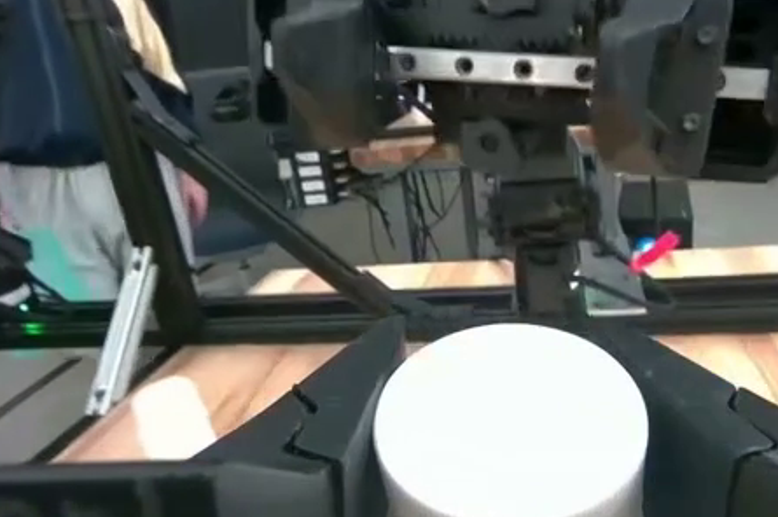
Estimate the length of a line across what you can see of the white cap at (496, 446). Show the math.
Physical size ~ 3.5 cm
Edge pixels: (376, 446), (646, 446)
Size in pixels = 646 - 376 = 270 px
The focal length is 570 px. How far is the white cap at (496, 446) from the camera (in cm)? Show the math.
Distance = focal length * physical size / size in pixels = 570 * 3.5 / 270 = 7.4 cm
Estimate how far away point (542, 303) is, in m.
0.482
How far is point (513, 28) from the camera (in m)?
0.191
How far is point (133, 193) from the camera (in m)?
0.507
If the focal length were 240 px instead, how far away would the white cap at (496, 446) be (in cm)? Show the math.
Distance = focal length * physical size / size in pixels = 240 * 3.5 / 270 = 3.1 cm
